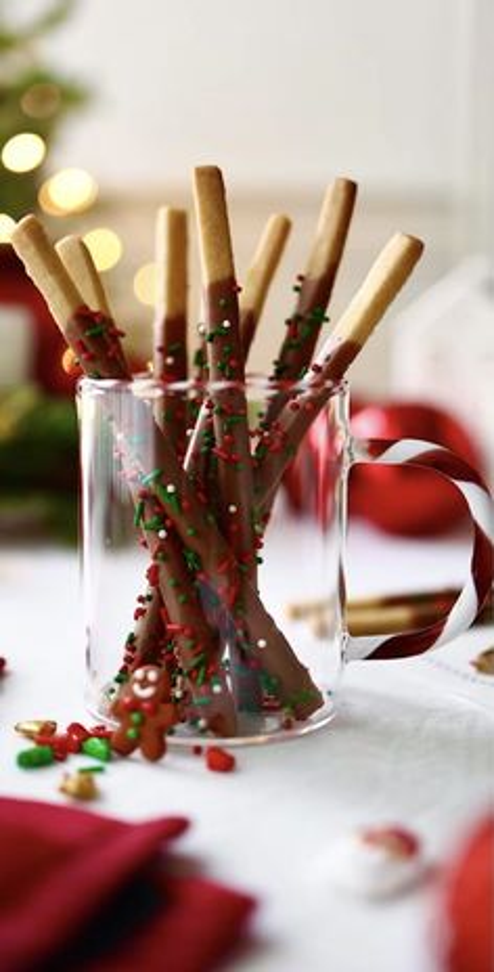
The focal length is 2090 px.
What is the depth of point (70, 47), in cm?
143.8
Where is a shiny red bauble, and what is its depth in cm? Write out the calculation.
Pixel: (409, 484)
Edge pixels: (405, 403), (413, 535)
Span in the image = √((413 - 405)² + (535 - 403)²) = 132 px
True span ≈ 6.3 cm
Distance from the camera = focal length · true span / span in the image = 2090 · 6.3 / 132 = 99.8 cm
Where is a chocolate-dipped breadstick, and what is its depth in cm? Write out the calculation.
Pixel: (229, 396)
Edge pixels: (208, 166), (250, 707)
Span in the image = √((250 - 208)² + (707 - 166)²) = 543 px
True span ≈ 15.3 cm
Distance from the camera = focal length · true span / span in the image = 2090 · 15.3 / 543 = 58.9 cm
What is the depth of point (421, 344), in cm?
110.1
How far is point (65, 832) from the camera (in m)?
0.506
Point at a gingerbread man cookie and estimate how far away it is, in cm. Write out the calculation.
Pixel: (145, 713)
Edge pixels: (128, 755), (153, 665)
Span in the image = √((153 - 128)² + (755 - 665)²) = 93 px
True span ≈ 2.6 cm
Distance from the camera = focal length · true span / span in the image = 2090 · 2.6 / 93 = 58.4 cm
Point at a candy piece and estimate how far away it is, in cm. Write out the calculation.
Pixel: (375, 862)
Edge pixels: (323, 866), (421, 857)
Span in the image = √((421 - 323)² + (866 - 857)²) = 98 px
True span ≈ 2.4 cm
Distance from the camera = focal length · true span / span in the image = 2090 · 2.4 / 98 = 51.2 cm
